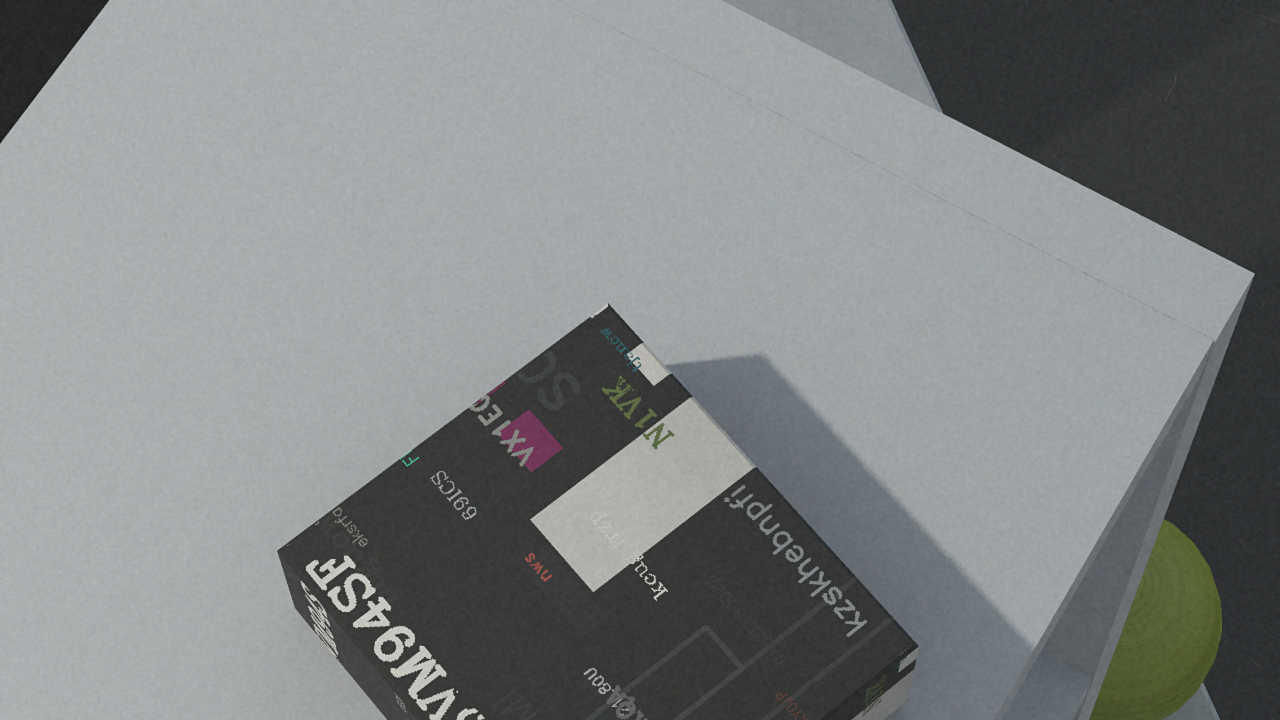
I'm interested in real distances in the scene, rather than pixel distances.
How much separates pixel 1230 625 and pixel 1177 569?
28.10 inches

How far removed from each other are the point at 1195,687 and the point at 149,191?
1.591 ft

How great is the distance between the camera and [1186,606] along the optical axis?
40.64 inches

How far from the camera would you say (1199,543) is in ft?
5.74

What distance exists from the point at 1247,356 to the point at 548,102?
3.838 feet

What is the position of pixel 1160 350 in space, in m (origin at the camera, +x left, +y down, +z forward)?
(-0.103, -0.002, 0.655)

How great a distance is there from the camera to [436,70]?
0.68 m

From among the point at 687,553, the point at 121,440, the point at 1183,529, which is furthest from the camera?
the point at 1183,529

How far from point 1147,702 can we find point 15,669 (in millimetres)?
493

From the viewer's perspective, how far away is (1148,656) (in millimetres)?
1027

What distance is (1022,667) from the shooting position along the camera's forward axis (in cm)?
62.9

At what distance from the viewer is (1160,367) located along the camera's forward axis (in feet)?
2.14

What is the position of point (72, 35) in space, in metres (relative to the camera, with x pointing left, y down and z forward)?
(0.225, -0.129, 1.308)

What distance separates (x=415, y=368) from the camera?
2.150 ft

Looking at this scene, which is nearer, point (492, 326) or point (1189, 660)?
point (492, 326)

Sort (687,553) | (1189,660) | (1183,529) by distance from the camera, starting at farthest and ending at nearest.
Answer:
(1183,529) → (1189,660) → (687,553)

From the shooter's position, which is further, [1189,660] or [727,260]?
[1189,660]

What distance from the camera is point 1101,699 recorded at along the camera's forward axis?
103.3 centimetres

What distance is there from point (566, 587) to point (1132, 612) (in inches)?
18.05

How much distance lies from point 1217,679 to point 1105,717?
70.0 centimetres

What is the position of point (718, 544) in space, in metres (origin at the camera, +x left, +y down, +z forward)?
(-0.014, 0.034, 0.604)

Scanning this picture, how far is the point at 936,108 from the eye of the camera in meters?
1.18

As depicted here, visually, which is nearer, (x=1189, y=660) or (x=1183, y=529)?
(x=1189, y=660)
